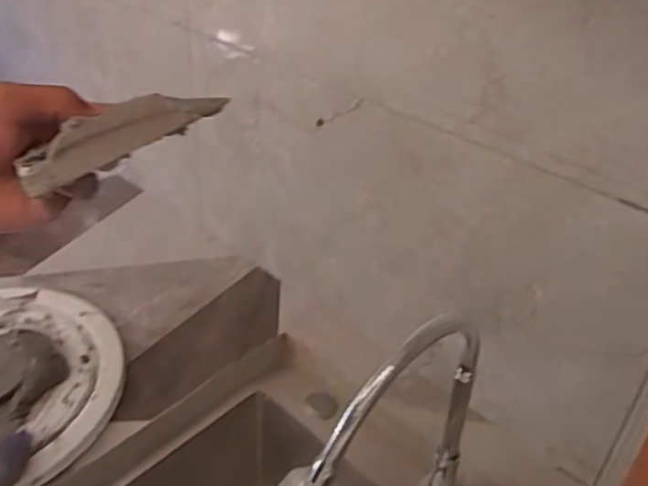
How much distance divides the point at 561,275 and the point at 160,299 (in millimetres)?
491

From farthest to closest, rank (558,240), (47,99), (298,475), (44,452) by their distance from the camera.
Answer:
(44,452), (558,240), (298,475), (47,99)

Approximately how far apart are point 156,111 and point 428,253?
0.39 metres

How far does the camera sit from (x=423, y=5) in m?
0.53

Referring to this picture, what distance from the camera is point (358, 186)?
2.227ft

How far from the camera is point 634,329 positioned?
52.7 cm

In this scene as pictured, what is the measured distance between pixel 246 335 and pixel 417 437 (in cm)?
23.0

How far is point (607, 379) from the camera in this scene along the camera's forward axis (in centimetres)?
56.3

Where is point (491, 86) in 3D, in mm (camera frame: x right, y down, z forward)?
(138, -129, 527)

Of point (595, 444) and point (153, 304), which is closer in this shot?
point (595, 444)

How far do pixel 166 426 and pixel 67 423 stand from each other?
99 mm

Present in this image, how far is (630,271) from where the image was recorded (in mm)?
507

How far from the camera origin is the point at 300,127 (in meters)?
0.70

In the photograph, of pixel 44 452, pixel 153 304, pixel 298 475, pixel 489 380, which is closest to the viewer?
pixel 298 475

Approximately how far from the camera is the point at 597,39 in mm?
453

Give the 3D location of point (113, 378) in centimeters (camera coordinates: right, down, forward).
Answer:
(-23.2, 14.9, 69.8)

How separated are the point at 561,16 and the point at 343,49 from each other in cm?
21.0

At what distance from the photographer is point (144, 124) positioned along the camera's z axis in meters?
0.32

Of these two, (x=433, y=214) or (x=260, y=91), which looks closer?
(x=433, y=214)

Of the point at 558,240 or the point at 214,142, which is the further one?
the point at 214,142

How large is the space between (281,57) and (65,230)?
460 mm

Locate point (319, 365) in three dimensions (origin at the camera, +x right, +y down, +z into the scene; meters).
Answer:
(-0.006, 0.151, 0.791)

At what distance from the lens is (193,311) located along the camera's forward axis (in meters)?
0.81
